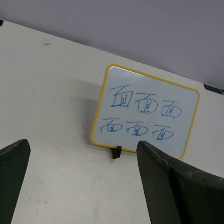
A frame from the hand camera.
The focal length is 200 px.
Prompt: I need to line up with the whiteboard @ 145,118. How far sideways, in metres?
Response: 0.157 right

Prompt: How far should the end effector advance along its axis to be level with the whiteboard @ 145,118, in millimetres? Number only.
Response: 267

